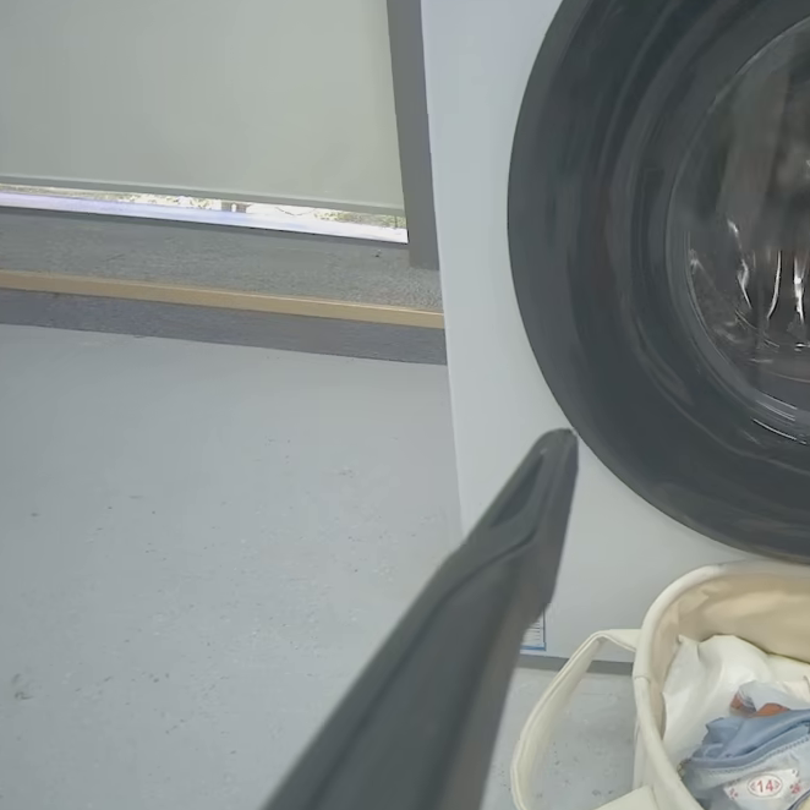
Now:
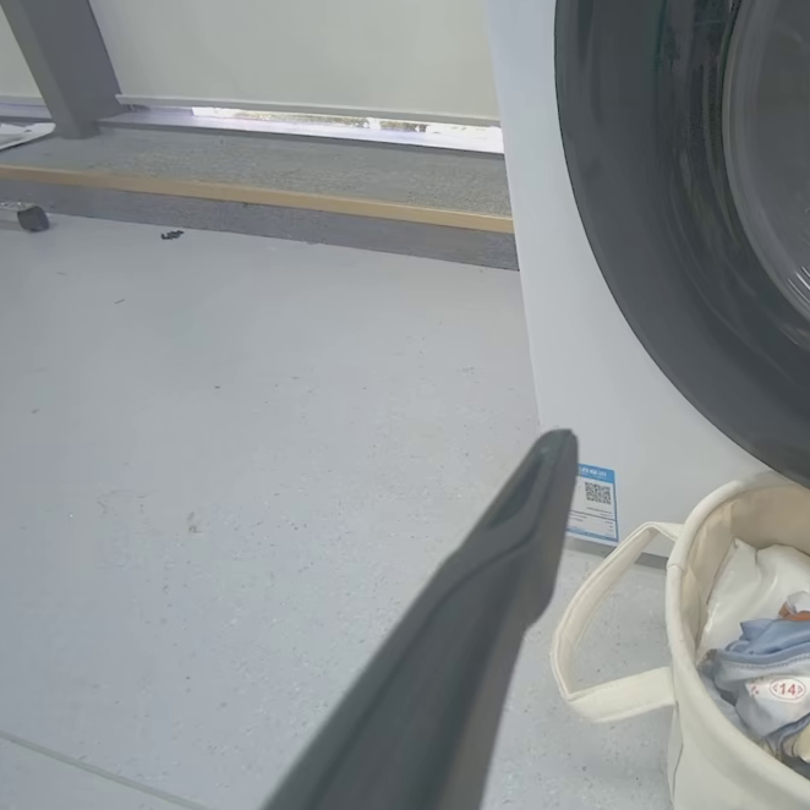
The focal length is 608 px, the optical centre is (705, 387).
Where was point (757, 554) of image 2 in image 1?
[699, 647]
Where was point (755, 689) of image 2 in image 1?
[734, 791]
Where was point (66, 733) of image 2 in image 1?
out of view
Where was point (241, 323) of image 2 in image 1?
[55, 435]
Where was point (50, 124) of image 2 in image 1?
out of view
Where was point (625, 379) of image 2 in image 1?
hidden
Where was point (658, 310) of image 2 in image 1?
[609, 421]
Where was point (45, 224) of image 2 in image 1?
out of view
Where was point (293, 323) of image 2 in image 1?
[122, 432]
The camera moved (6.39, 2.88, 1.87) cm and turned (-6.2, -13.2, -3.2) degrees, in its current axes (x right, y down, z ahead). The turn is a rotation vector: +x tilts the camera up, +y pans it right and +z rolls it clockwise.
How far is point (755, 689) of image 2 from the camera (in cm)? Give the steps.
In image 1: (734, 791)
Lens distortion: small
With the camera's turn undone = (734, 791) rotated by (6.2, 13.2, 3.2) degrees = (851, 718)
Parallax in x = 851 - 755 = 96 px
Pixels from centre = 851 - 705 = 146 px
Depth = (focal length * move right - pixels from centre * move ahead) / parallax = (608 * 6.39 - 146 * 1.87) / 96 = (3885.12 - 273.02) / 96 = 3612.1 / 96 = 37.6 cm
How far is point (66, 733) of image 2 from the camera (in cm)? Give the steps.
In image 1: out of view, so can't triangulate
Depth ≈ 48.0 cm
